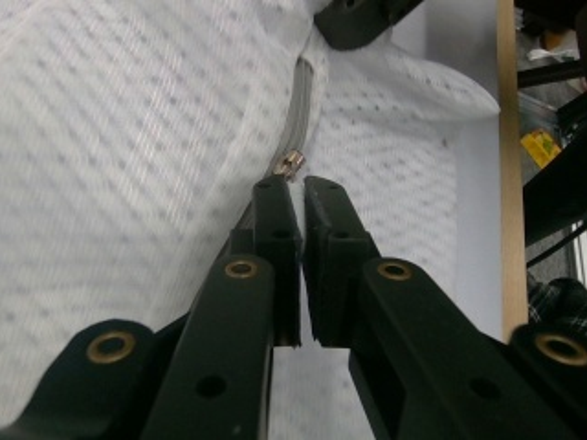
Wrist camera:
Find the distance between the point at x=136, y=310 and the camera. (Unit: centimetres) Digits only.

12.2

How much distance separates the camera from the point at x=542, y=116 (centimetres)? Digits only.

114.8

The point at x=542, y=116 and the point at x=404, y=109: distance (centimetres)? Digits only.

119.0

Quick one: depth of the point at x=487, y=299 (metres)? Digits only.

0.169

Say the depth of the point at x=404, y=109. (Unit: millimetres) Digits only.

176

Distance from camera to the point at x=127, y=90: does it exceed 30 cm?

no

